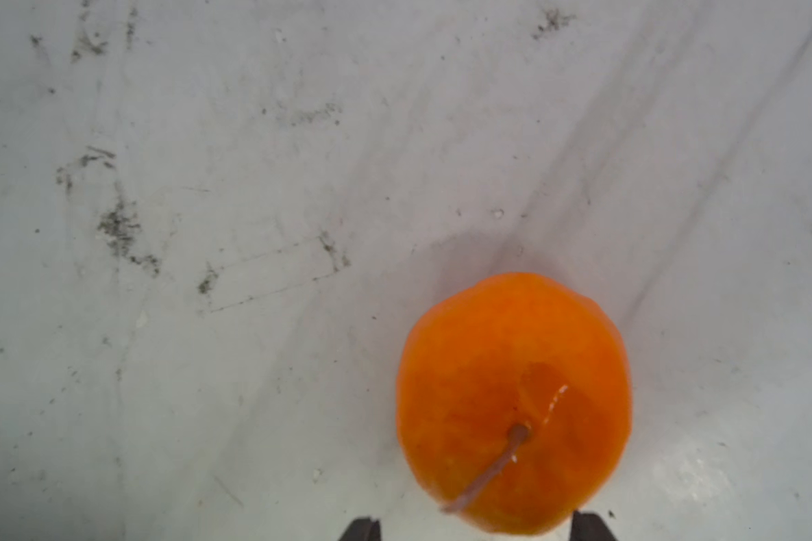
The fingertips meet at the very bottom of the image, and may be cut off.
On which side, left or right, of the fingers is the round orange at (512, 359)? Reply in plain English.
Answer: To center on the round orange at (512, 359), the arm must translate right.
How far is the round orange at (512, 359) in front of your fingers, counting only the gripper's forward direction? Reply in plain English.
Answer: Counting only the direction the gripper points, the round orange at (512, 359) is ahead of the jaw tips by 0.03 m.
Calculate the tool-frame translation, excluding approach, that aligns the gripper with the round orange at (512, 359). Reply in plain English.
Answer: The sideways and vertical offset from the gripper's axis to the round orange at (512, 359) is 0.01 m to the right and 0.02 m up.
